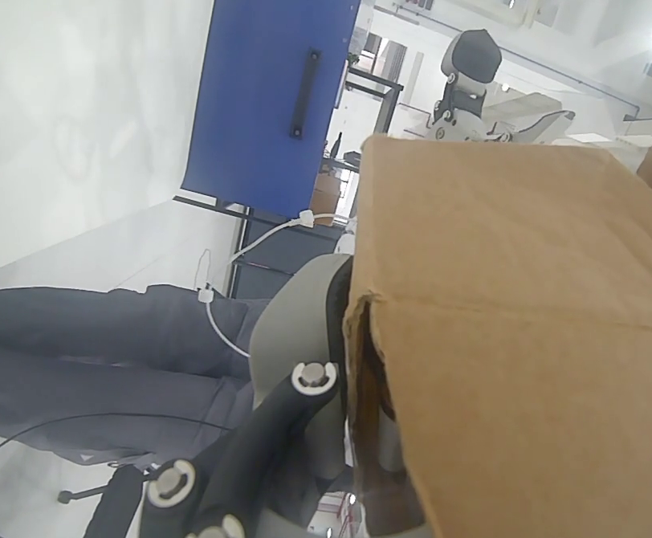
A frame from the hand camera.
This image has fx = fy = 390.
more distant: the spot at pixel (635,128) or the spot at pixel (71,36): the spot at pixel (635,128)
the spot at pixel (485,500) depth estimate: 2.2 inches
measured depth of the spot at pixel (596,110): 219.2 inches
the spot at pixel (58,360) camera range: 34.4 inches
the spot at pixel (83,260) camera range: 64.8 inches
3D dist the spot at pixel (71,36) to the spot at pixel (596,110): 283.9 inches
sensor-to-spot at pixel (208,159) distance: 24.9 inches
